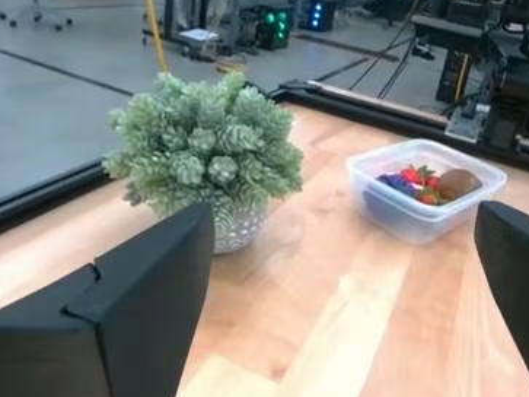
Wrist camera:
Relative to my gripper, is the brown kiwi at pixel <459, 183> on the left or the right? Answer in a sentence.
In this image, the brown kiwi at pixel <459, 183> sits on the gripper's right.
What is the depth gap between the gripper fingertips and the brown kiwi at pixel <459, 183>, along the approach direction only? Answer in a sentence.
In the gripper's forward direction, the gap from the tips to the brown kiwi at pixel <459, 183> measures 37.7 centimetres.
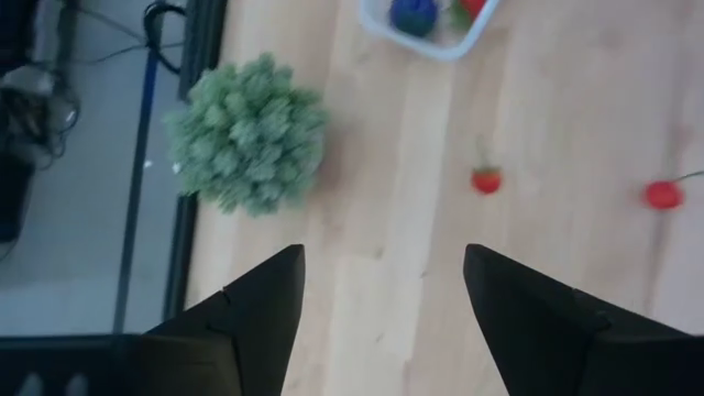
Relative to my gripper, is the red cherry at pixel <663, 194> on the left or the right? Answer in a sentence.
In this image, the red cherry at pixel <663, 194> sits on the gripper's right.
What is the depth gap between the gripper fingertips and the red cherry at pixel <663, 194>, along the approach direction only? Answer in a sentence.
In the gripper's forward direction, the gap from the tips to the red cherry at pixel <663, 194> measures 17.6 centimetres.
